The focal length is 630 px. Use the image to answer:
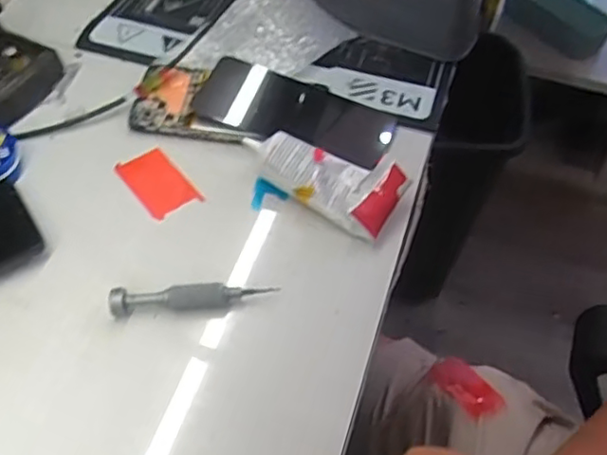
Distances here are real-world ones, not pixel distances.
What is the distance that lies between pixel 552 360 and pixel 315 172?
37.27 inches

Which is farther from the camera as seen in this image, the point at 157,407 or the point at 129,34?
the point at 129,34

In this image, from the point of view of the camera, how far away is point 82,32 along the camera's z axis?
603mm

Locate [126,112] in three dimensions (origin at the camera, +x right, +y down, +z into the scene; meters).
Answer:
(-0.147, -0.096, 0.524)

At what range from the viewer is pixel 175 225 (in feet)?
1.546

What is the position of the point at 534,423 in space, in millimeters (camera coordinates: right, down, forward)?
(210, 178, 572)

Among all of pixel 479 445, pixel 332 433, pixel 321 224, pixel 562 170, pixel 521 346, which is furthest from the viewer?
pixel 562 170

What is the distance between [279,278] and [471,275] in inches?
38.49

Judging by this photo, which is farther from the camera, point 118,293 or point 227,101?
point 227,101

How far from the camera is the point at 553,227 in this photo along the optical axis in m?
1.428

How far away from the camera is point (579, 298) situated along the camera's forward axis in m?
1.328

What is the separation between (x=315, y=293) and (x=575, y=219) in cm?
119.8

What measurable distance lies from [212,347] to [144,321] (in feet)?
0.168

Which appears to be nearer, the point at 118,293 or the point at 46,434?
the point at 46,434

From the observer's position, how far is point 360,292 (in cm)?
43.0

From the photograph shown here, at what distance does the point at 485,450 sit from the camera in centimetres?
54.6

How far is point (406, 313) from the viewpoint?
1.295m

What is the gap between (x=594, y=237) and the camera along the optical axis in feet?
4.771

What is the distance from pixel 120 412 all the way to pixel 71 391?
3.6 centimetres

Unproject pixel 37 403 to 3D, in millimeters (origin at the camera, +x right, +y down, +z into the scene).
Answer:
(-163, 108, 386)

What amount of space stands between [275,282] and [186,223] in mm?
91

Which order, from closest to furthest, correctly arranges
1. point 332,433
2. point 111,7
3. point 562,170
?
1. point 332,433
2. point 111,7
3. point 562,170

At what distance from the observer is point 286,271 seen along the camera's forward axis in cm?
43.7
